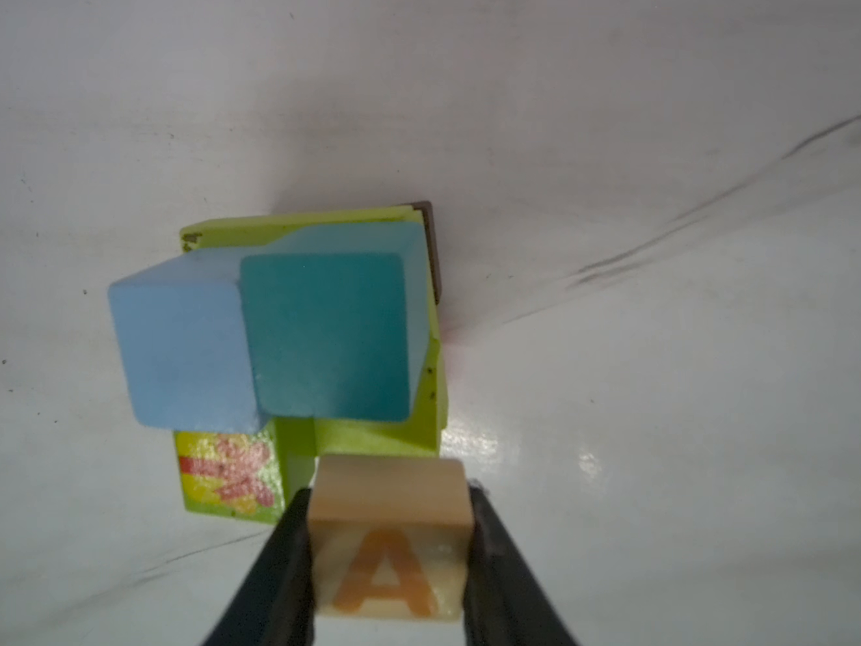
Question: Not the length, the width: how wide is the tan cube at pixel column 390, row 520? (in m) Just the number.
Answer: 0.029

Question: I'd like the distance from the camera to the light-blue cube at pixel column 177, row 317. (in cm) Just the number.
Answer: 8.3

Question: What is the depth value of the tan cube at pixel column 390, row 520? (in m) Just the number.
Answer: 0.079

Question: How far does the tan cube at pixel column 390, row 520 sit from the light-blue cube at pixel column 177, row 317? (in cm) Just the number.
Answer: 5.3

